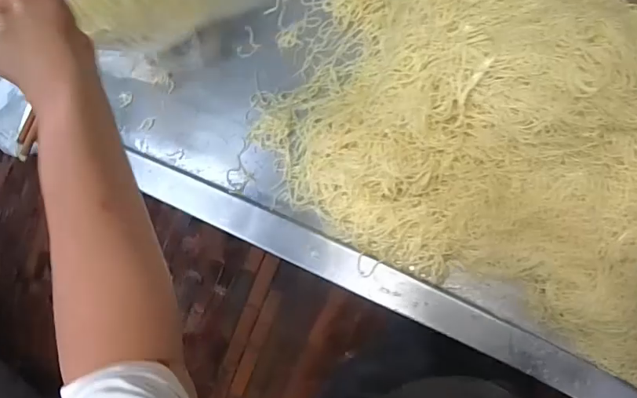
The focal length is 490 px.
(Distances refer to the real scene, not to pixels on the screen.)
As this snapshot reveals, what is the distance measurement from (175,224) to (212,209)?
3.190ft

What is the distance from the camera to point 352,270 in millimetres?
660

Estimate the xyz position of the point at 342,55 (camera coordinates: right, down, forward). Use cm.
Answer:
(3.4, -22.8, 74.1)

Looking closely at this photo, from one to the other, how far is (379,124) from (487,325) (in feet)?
1.004

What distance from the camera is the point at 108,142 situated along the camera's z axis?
304mm

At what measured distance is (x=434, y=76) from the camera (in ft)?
1.967

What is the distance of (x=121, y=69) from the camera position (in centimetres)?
74.5

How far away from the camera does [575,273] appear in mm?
567

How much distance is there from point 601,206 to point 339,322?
1055mm

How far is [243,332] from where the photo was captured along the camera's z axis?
60.79 inches

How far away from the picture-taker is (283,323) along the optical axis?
1527 millimetres

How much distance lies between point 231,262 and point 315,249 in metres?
0.979

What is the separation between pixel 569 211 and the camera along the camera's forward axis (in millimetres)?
575

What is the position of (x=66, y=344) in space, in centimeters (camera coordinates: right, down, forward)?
(-19.0, 9.8, 31.5)

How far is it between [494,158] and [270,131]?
0.334 meters

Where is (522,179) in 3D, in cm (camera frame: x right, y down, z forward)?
(26.3, -3.4, 59.7)

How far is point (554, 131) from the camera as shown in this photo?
545 mm
